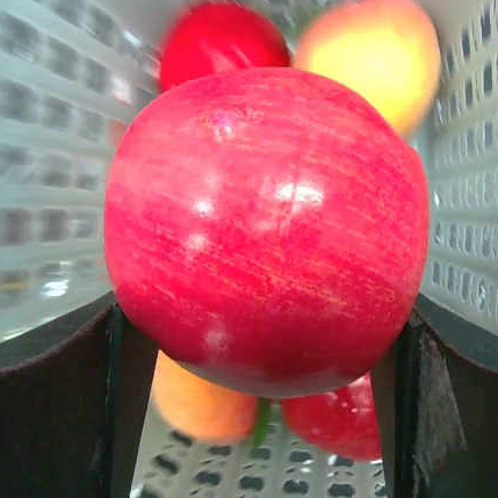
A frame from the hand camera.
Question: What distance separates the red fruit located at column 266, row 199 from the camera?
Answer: Roughly 7.8 centimetres.

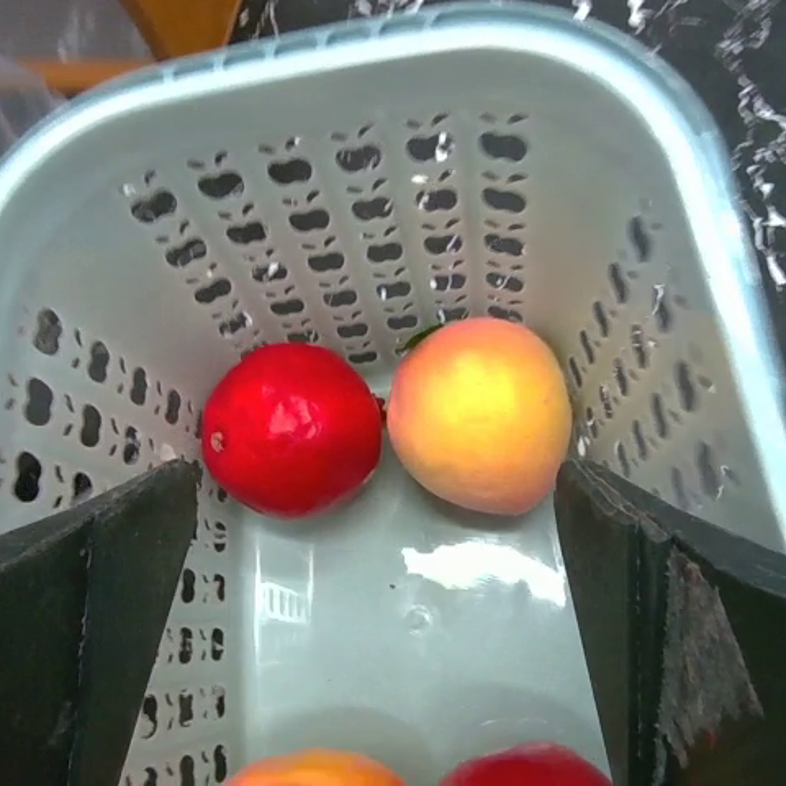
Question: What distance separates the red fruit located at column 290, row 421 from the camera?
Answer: Roughly 24.4 centimetres.

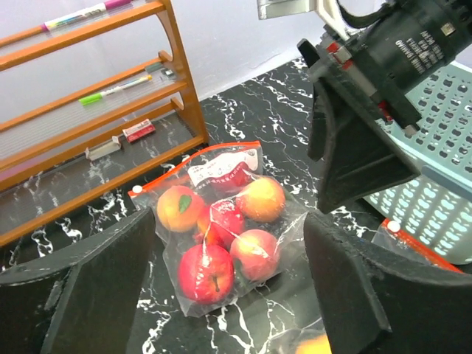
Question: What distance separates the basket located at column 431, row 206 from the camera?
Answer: Roughly 34.4 centimetres.

